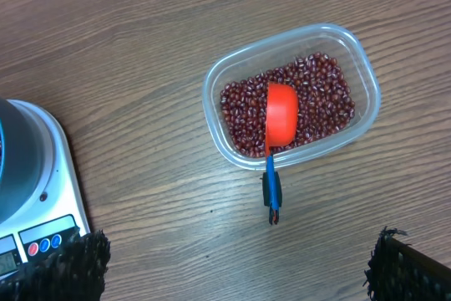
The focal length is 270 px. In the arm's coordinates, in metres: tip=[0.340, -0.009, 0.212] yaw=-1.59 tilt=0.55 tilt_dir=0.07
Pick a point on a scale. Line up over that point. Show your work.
Scale: at (48, 220)
Spot straight below the gripper: (254, 201)
Gap right in the image ≈ -0.234 m
Gap up in the image ≈ -0.023 m
Image right, in the arm's axes = (cos(yaw), sin(yaw)) = (cos(-1.59), sin(-1.59)) = (-0.019, -1.000)
Image up, in the arm's axes = (-sin(yaw), cos(yaw)) = (1.000, -0.019)
Move = gap right * image right + gap up * image up = -0.234 * (-0.019, -1.000) + (-0.023) * (1.000, -0.019) = (-0.019, 0.234) m
Goal = tip + move = (0.340, -0.009) + (-0.019, 0.234) = (0.321, 0.225) m
Length of the move = sqrt((-0.019)^2 + 0.234^2) = 0.235 m
Lined up already (within 0.02 m)? 0.235 >= 0.02, so no
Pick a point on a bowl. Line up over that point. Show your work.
Bowl: at (266, 54)
Spot straight below the gripper: (254, 201)
Gap right in the image ≈ 0.014 m
Gap up in the image ≈ 0.148 m
Image right, in the arm's axes = (cos(yaw), sin(yaw)) = (cos(-1.59), sin(-1.59)) = (-0.019, -1.000)
Image up, in the arm's axes = (-sin(yaw), cos(yaw)) = (1.000, -0.019)
Move = gap right * image right + gap up * image up = 0.014 * (-0.019, -1.000) + 0.148 * (1.000, -0.019) = (0.148, -0.017) m
Goal = tip + move = (0.340, -0.009) + (0.148, -0.017) = (0.488, -0.026) m
Length of the move = sqrt(0.148^2 + (-0.017)^2) = 0.149 m
Lined up already (within 0.02 m)? 0.149 >= 0.02, so no
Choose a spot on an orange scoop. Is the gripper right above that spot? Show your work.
Orange scoop: at (281, 107)
Spot straight below the gripper: (254, 201)
Gap right in the image ≈ 0.027 m
Gap up in the image ≈ 0.091 m
Image right, in the arm's axes = (cos(yaw), sin(yaw)) = (cos(-1.59), sin(-1.59)) = (-0.019, -1.000)
Image up, in the arm's axes = (-sin(yaw), cos(yaw)) = (1.000, -0.019)
Move = gap right * image right + gap up * image up = 0.027 * (-0.019, -1.000) + 0.091 * (1.000, -0.019) = (0.090, -0.029) m
Goal = tip + move = (0.340, -0.009) + (0.090, -0.029) = (0.430, -0.038) m
Length of the move = sqrt(0.090^2 + (-0.029)^2) = 0.095 m
Lined up (within 0.02 m)? 0.095 >= 0.02, so no
